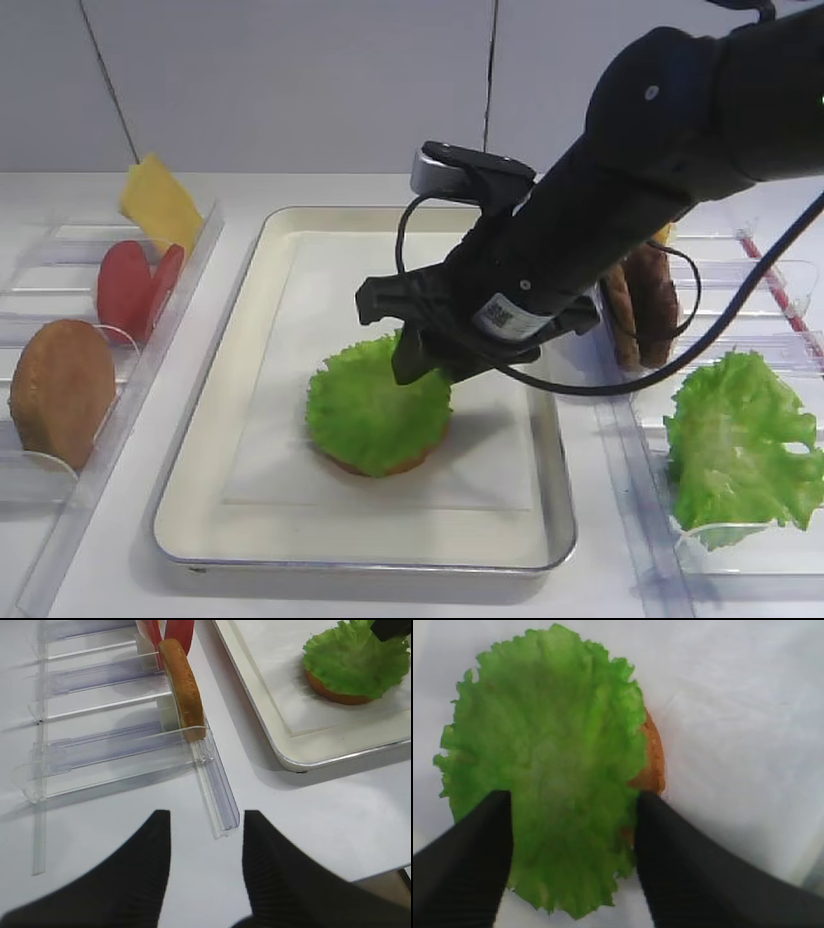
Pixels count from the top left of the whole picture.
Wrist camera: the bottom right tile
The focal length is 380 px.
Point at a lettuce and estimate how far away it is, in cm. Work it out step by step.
Position in the image: (546, 767)
Opposite edges: (522, 898), (558, 625)
Apparent span = √((558 - 522)² + (898 - 625)²) = 275 px
Actual span ≈ 11.2 cm
Distance = focal length · actual span / apparent span = 380 · 11.2 / 275 = 15.5 cm
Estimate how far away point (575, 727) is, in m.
0.15
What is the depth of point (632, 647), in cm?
16.3
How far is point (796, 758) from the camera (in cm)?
14.1
